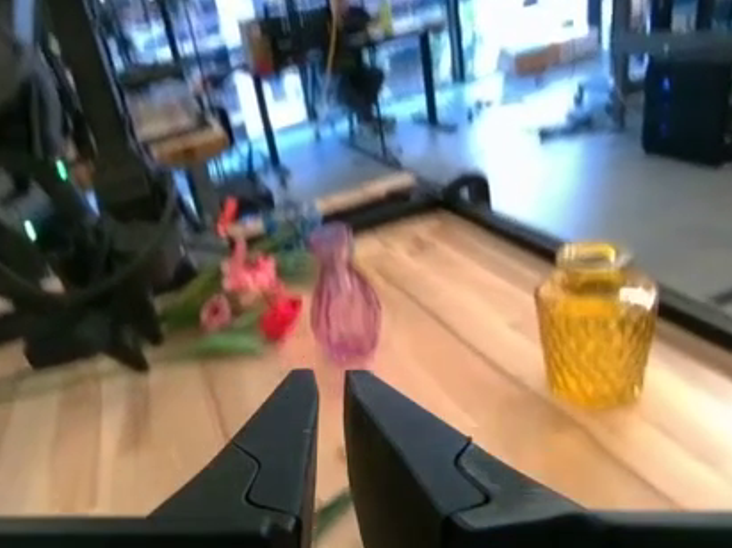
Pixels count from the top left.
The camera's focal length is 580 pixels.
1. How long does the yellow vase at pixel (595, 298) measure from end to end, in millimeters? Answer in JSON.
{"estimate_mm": 109}
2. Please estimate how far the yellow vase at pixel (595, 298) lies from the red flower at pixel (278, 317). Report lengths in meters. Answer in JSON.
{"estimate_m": 0.277}
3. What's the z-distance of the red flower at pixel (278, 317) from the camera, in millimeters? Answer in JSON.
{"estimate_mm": 549}
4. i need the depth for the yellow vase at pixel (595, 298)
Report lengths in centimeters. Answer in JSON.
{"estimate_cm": 35.5}
